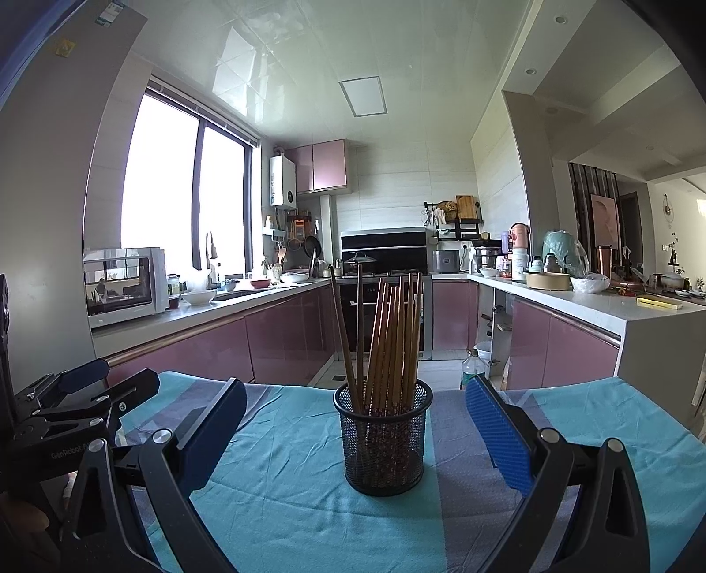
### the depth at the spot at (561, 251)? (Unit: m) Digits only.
1.19

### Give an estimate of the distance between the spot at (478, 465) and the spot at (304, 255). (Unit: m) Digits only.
2.78

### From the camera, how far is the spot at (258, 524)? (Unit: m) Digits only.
0.17

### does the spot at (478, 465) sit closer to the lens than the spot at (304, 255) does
yes

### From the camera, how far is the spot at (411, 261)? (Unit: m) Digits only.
2.67

